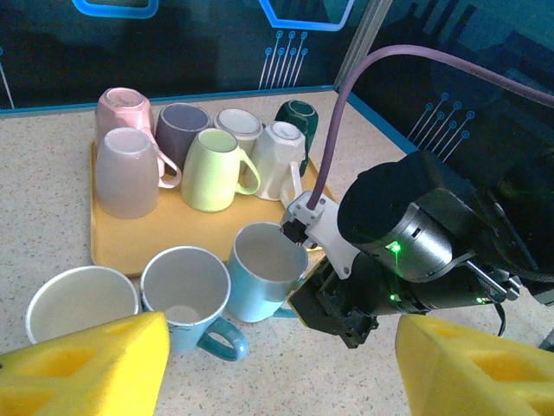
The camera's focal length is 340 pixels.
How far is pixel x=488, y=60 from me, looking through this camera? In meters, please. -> Estimated at 0.687 meters.
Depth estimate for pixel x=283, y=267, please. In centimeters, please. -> I'd say 39.7 centimeters.
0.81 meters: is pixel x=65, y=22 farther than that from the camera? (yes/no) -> no
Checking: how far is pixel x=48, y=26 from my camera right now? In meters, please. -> Depth: 0.509 meters.
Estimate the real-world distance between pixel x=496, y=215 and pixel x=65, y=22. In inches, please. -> About 24.8 inches, straight-line.
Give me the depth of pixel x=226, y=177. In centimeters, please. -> Roughly 47.1 centimeters.
